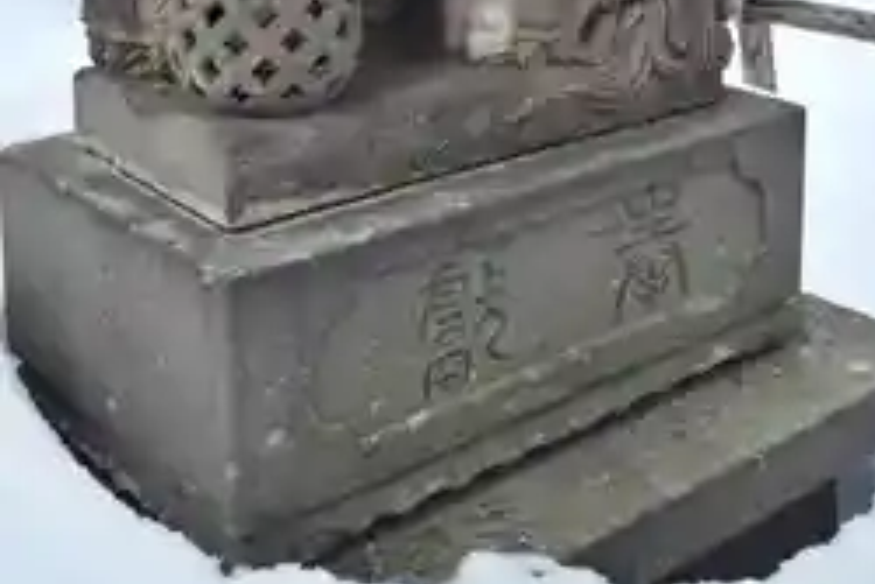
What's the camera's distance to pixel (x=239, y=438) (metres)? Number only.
2.94
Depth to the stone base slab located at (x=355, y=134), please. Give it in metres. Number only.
3.10
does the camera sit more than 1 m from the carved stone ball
Yes
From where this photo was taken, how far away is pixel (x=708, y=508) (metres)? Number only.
3.21
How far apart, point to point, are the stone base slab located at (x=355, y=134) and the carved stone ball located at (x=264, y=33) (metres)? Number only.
0.18
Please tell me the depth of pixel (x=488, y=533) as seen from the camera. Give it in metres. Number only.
3.07
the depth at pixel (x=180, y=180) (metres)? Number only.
3.09
